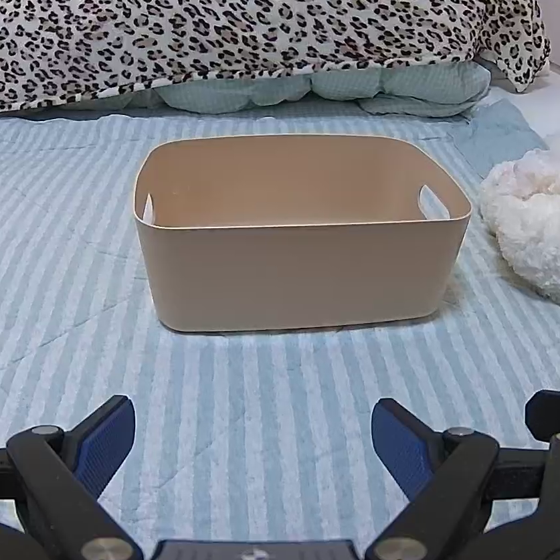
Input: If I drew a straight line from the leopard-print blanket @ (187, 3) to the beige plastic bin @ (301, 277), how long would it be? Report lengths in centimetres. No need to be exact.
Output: 63 centimetres.
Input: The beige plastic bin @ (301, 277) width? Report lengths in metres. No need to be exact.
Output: 0.27 metres.
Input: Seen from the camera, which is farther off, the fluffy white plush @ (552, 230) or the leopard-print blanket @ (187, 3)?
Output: The leopard-print blanket.
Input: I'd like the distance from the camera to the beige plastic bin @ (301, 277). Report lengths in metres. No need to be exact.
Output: 0.40 metres.
